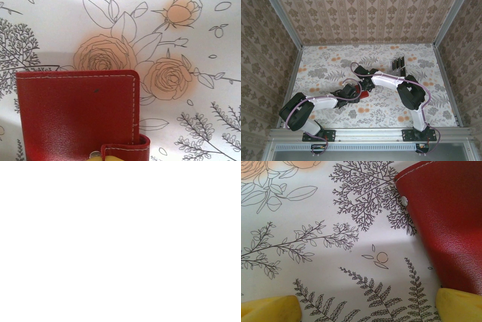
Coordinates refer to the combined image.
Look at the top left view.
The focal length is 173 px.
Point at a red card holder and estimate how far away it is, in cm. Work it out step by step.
Position in the image: (75, 122)
Endpoints: (22, 131), (139, 115)
Apparent size = √((139 − 22)² + (131 − 115)²) = 118 px
Real size ≈ 7.4 cm
Depth = focal length × real size ÷ apparent size = 173 × 7.4 ÷ 118 = 10.8 cm
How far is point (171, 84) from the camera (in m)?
0.107
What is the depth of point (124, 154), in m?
0.101
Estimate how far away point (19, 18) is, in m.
0.111
